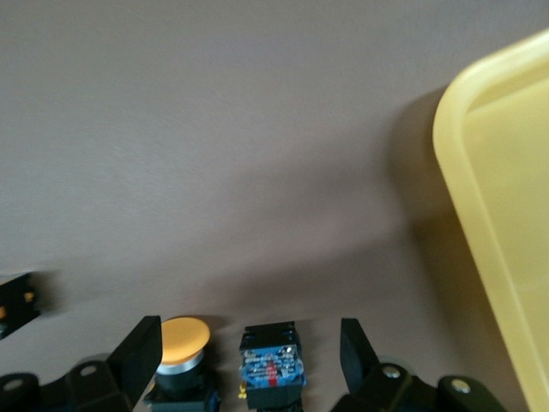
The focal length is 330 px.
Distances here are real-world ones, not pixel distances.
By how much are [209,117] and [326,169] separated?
3.01 inches

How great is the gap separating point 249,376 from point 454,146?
16.6 cm

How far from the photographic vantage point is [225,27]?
7.53 inches

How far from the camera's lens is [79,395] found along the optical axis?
0.096 m

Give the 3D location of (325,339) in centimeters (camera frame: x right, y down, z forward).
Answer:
(3.2, 8.5, 21.4)

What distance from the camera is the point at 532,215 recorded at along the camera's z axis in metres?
0.200

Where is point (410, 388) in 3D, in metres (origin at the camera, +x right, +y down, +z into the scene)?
(0.041, 0.055, 0.101)

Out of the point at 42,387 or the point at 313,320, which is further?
the point at 313,320

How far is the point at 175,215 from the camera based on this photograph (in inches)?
8.09

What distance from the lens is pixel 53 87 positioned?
7.76 inches

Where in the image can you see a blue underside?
(274,365)

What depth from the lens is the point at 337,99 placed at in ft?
0.639

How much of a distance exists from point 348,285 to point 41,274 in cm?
19.6

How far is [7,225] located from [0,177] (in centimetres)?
3.0

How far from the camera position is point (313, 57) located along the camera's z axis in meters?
0.192

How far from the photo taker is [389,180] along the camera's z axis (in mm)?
199

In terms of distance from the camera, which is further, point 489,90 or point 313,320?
point 313,320

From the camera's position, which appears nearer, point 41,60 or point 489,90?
point 489,90
